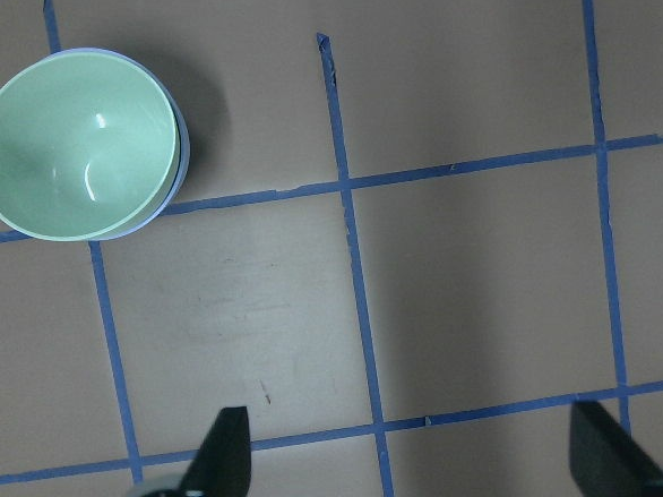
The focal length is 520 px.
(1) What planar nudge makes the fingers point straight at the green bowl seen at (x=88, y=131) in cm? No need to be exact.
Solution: Left: 26 centimeters and up: 11 centimeters
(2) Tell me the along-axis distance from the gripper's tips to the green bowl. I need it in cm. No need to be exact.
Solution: 32 centimeters
